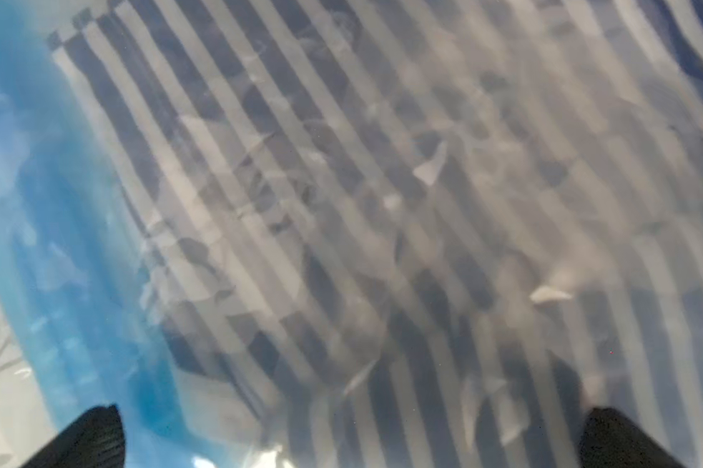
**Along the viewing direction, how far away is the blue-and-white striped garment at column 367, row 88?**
11.6 cm

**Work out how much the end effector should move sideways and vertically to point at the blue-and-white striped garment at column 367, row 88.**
right: 0.1 cm, up: 5.1 cm

